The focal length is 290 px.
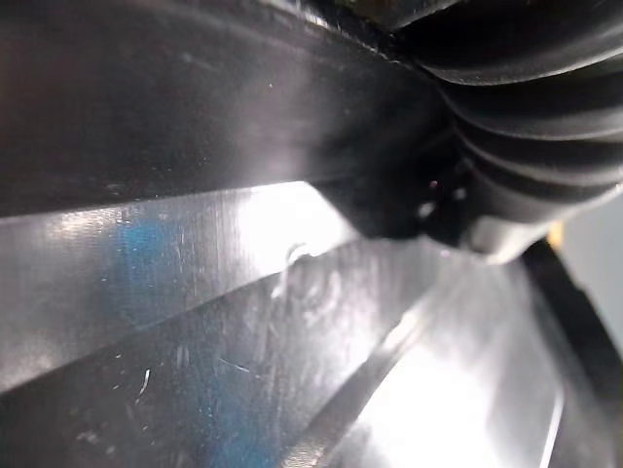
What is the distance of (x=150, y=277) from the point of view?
7.0cm

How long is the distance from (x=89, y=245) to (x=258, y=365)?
5.1cm

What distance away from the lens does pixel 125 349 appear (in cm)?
6.1

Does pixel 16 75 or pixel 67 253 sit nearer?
pixel 16 75

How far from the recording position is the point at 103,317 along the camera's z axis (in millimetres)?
61

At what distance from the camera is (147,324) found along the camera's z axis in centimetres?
6.6

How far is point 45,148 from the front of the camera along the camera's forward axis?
47 millimetres

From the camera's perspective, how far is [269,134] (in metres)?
0.074

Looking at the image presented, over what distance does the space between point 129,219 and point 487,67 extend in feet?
0.284

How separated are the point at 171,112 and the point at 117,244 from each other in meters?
0.033

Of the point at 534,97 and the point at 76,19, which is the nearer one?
the point at 76,19

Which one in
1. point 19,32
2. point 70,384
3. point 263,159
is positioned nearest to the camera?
point 19,32

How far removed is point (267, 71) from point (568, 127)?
0.067m

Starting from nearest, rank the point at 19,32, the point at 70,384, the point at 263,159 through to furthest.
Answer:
the point at 19,32, the point at 70,384, the point at 263,159

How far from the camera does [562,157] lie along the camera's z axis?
7.6 centimetres

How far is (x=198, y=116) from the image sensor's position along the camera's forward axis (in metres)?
0.056

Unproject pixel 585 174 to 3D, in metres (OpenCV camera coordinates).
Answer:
(0.063, -0.016, 0.070)

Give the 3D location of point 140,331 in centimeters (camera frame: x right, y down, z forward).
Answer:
(-4.0, 1.9, 6.5)

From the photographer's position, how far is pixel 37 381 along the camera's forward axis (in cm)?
5.1

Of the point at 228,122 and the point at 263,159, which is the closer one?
the point at 228,122

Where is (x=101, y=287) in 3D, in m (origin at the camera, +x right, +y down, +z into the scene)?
(-0.046, 0.009, 0.062)

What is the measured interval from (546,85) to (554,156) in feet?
0.063
